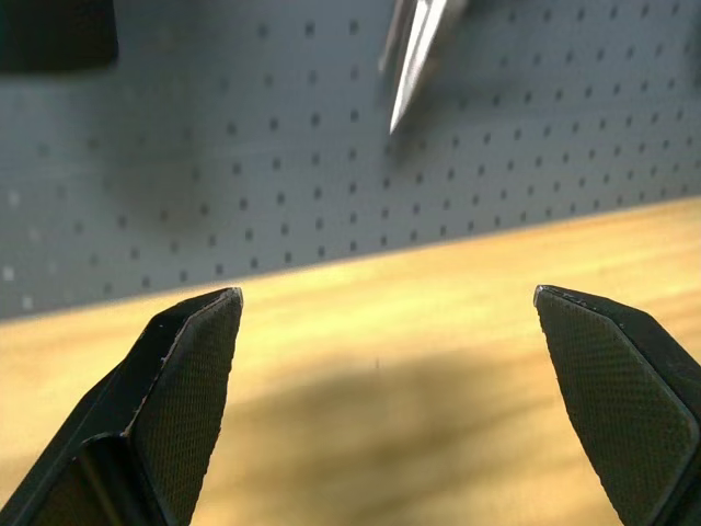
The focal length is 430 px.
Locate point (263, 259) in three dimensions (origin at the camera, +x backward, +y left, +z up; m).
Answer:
(-0.318, 0.062, 0.004)

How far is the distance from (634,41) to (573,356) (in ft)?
0.97

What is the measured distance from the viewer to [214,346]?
8.6 cm

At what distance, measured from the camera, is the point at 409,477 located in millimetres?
210

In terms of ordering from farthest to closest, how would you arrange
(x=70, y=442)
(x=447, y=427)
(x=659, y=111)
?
(x=659, y=111), (x=447, y=427), (x=70, y=442)

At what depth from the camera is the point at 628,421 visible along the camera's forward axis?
0.07m

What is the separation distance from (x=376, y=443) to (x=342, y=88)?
0.655 feet

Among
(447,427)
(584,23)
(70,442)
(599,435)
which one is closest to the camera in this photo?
(70,442)

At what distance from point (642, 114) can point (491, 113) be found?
5.22 inches

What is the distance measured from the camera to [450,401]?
239 mm

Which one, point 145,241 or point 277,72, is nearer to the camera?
point 277,72

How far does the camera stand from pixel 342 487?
207mm

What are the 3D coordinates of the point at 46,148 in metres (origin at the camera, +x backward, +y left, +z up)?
(-0.236, 0.166, 0.065)

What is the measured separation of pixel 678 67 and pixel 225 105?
317 mm

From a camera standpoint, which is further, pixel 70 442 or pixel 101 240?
pixel 101 240

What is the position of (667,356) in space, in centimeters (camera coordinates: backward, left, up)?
(-6.7, -5.0, -1.4)

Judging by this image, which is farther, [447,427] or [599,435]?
[447,427]

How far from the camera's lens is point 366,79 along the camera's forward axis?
0.25 meters

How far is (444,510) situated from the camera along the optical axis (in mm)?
198

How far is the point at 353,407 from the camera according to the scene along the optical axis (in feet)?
0.78

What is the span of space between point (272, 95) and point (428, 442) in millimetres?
209

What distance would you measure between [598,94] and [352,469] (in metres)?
0.30

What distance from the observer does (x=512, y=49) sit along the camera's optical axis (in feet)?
0.86
